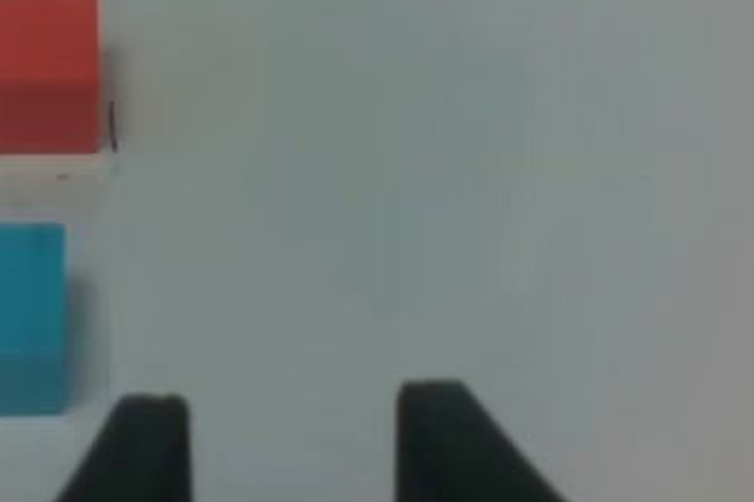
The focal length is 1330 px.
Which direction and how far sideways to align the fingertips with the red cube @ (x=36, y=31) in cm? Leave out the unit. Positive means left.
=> 5.6
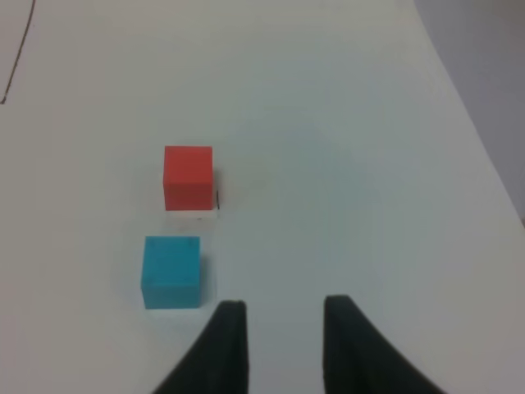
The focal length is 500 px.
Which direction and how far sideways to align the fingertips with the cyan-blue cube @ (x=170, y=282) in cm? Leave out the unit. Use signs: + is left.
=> 6.3
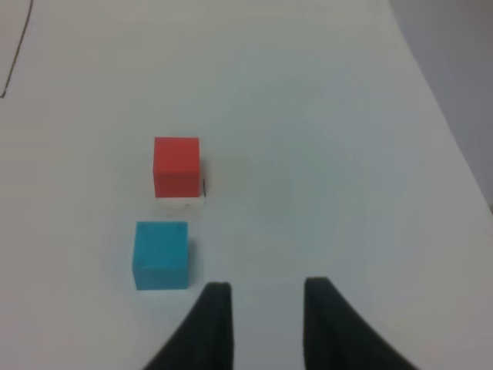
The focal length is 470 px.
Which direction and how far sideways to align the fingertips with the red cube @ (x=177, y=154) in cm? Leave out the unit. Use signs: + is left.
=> 5.6
